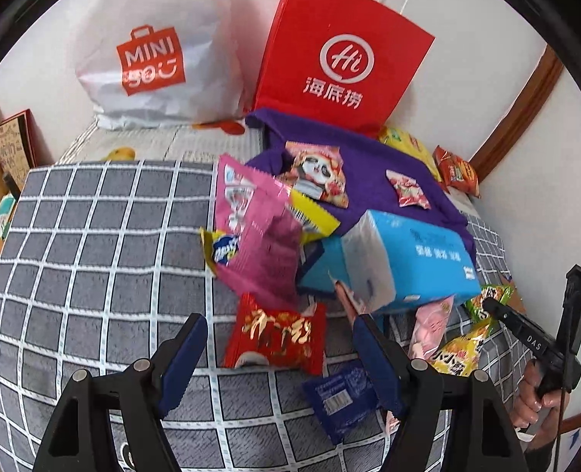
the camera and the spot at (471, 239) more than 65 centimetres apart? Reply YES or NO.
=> NO
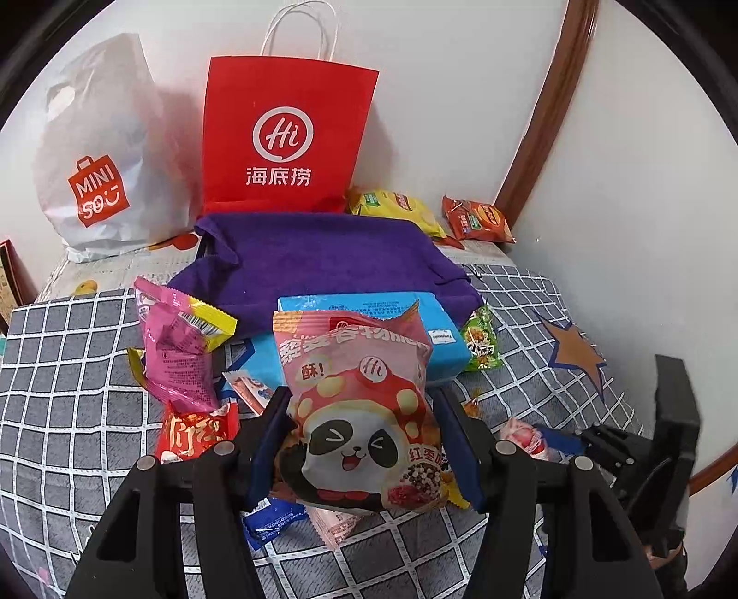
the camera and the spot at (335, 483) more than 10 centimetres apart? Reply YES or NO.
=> NO
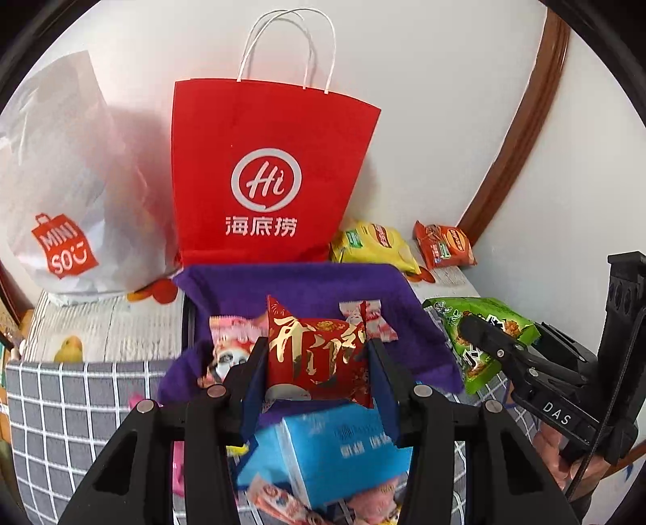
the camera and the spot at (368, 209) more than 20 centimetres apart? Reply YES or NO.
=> YES
